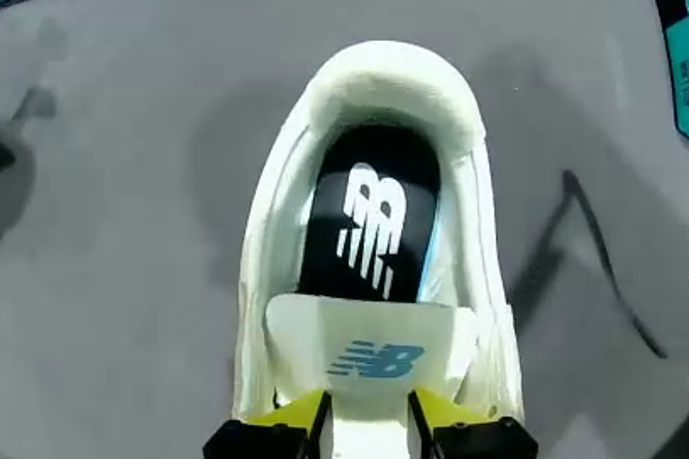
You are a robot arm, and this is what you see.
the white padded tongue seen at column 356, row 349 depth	4.6in
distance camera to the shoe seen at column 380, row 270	5.1in
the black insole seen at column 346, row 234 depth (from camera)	5.0in
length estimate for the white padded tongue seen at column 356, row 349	2.7in
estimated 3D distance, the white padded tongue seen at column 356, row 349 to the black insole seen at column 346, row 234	1.6in
